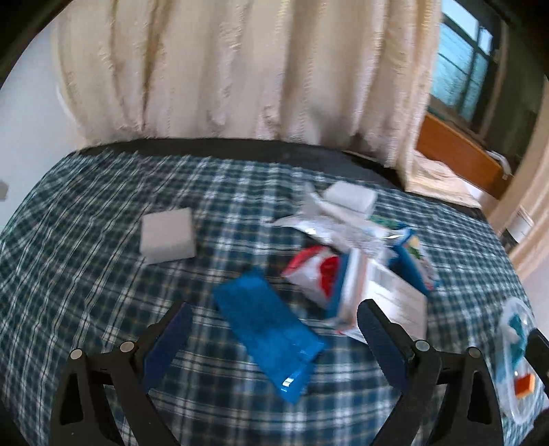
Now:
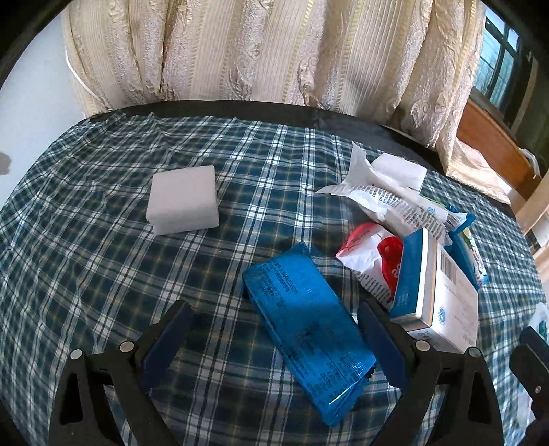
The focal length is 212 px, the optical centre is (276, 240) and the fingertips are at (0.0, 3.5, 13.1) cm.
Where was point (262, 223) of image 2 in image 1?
[229, 252]
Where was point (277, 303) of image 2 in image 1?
[240, 312]
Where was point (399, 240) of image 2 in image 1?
[338, 259]
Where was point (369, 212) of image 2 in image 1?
[316, 238]
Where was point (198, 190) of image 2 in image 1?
[179, 229]
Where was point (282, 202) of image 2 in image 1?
[245, 234]
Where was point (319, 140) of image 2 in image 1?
[280, 174]
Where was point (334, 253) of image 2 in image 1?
[286, 273]
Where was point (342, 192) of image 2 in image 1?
[291, 223]
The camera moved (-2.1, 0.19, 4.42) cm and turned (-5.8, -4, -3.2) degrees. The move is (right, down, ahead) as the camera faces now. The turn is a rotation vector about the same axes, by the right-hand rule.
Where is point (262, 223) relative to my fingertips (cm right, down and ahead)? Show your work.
In image 1: (229, 252)
Lens distortion: small
Corrected for the turn = (229, 252) rotated by (5.8, 4, 3.2) degrees = (244, 228)
Disparity in x = 244 - 262 = -18 px
Pixels from centre = 244 - 276 = -32 px
Depth = (focal length * move right - pixels from centre * move ahead) / disparity = (212 * (-2.1) - (-32) * 4.42) / (-18) = (-445.2 - (-141.44)) / (-18) = -303.76 / (-18) = 16.9 cm
Right of the camera = (x - centre x) * depth / focal length = (262 - 276) * 16.9 / 212 = -1.1 cm
Down from the camera = (y - centre y) * depth / focal length = (223 - 240) * 16.9 / 212 = -1.4 cm
From the fingertips = (right, down, depth) - fingertips = (-1.1, -1.4, 16.9) - (0.0, 3.5, 13.1) = (-1.1, -4.9, 3.8) cm
If I closed now, would that point be between the fingertips? no
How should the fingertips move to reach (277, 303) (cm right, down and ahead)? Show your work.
In image 1: (240, 312)
Lens distortion: too large to triangulate
Estimated depth ≈ 10.3 cm
Right of the camera = (x - centre x) * depth / focal length = (277 - 276) * 10.3 / 212 = 0.0 cm
Down from the camera = (y - centre y) * depth / focal length = (303 - 240) * 10.3 / 212 = 3.1 cm
From the fingertips = (right, down, depth) - fingertips = (0.0, 3.1, 10.3) - (0.0, 3.5, 13.1) = (0.0, -0.4, -2.8) cm
If I closed now, would that point be between the fingertips? maybe
